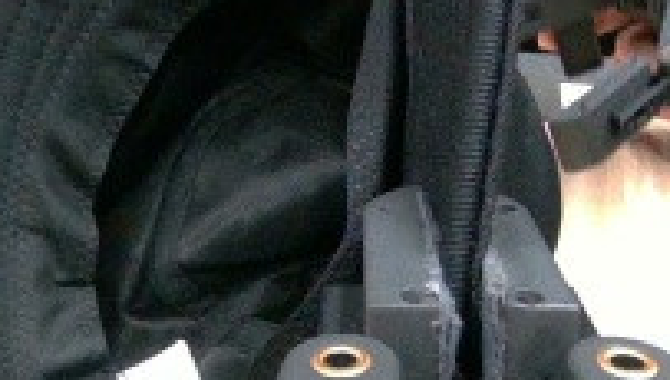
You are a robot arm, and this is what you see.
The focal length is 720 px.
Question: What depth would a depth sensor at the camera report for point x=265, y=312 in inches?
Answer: In this image, the depth of point x=265, y=312 is roughly 8.4 in.

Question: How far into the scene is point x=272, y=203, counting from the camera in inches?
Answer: The range from the camera to point x=272, y=203 is 8.2 in.

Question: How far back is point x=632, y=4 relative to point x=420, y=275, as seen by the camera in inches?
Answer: Point x=632, y=4 is farther from the camera than point x=420, y=275 by 8.4 in.

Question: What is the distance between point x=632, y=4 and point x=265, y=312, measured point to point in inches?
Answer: The distance of point x=632, y=4 from point x=265, y=312 is about 8.0 in.

